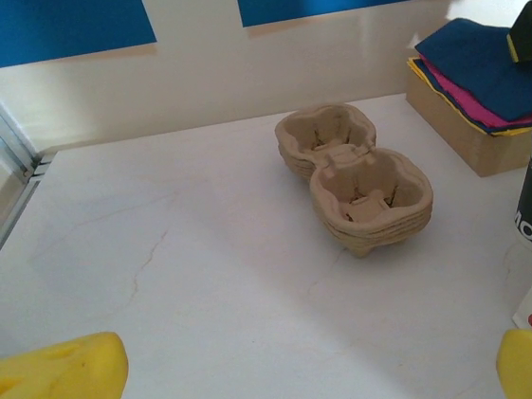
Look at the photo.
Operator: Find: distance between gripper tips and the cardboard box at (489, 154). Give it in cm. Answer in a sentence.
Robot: Measured at the fingertips, my distance to the cardboard box at (489, 154) is 40.4 cm.
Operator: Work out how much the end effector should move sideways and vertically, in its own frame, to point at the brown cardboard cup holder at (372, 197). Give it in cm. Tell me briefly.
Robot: You'd move 6.9 cm to the right and 8.7 cm down.
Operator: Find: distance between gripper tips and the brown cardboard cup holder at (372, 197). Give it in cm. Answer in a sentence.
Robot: Measured at the fingertips, my distance to the brown cardboard cup holder at (372, 197) is 31.6 cm.
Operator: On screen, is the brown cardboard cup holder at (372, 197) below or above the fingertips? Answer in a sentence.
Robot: The brown cardboard cup holder at (372, 197) appears above the fingertips in the image.
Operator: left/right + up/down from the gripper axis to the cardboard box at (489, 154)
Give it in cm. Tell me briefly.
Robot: You'd move 20.8 cm to the right and 5.3 cm down.
